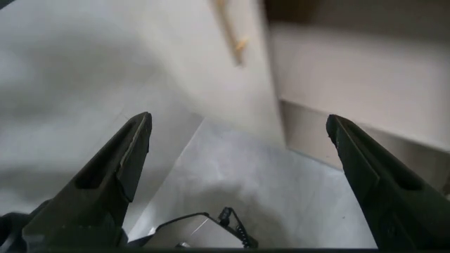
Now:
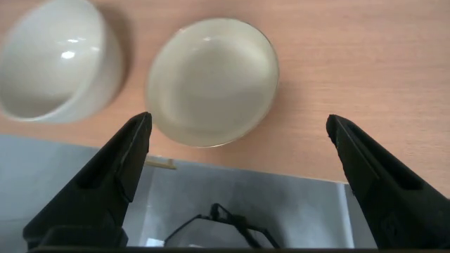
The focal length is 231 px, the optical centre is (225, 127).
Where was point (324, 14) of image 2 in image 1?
out of view
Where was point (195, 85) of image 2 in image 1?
out of view
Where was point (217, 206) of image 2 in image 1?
[230, 211]
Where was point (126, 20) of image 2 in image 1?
out of view
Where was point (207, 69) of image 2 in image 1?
out of view
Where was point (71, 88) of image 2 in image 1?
out of view
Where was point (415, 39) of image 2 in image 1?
out of view
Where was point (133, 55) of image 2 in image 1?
out of view
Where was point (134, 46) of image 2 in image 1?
out of view
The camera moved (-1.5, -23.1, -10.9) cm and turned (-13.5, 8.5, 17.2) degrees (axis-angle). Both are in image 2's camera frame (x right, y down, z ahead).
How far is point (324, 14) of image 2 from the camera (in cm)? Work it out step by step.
Match in image 1: out of view, so can't triangulate
Depth ~ 25.9 cm
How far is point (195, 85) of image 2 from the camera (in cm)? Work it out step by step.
Match in image 1: out of view, so can't triangulate
Depth ~ 27.9 cm
